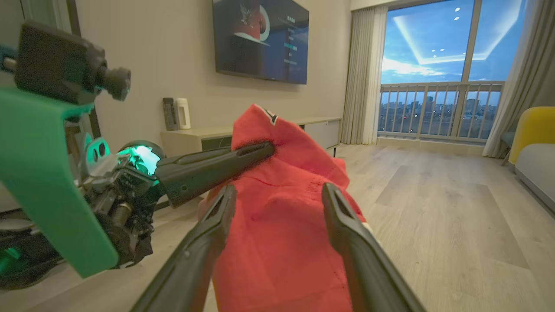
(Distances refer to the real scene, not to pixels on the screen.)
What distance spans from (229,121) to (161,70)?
0.616 meters

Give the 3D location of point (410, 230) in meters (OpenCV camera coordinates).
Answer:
(0.735, 0.409, 1.187)

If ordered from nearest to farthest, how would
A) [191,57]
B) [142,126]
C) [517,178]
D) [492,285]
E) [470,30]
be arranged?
[492,285], [142,126], [191,57], [517,178], [470,30]

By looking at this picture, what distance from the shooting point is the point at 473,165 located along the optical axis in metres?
2.458

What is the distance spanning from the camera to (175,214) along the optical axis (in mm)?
1340

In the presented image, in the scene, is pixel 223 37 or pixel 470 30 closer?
pixel 223 37

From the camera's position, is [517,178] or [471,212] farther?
[517,178]

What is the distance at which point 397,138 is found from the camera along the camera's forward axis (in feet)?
12.249

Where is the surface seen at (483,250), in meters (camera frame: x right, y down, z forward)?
(0.997, 0.452, 1.010)

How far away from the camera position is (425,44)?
11.354 feet

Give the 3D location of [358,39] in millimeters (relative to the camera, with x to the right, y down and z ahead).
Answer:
(1339, -1941, 3536)

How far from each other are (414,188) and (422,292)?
3.980 ft

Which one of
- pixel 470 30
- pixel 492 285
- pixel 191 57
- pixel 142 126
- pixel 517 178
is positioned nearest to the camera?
pixel 492 285

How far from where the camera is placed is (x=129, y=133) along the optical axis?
1.218 metres

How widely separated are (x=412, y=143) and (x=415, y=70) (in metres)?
1.260

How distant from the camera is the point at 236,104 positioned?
5.982 feet

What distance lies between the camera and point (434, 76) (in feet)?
11.329

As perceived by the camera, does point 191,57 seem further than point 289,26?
No

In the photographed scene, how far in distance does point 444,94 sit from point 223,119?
3577mm

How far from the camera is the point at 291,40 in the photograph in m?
2.162

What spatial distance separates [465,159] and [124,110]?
364.5cm

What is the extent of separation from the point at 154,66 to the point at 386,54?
3.842 m

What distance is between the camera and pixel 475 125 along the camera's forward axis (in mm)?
3199
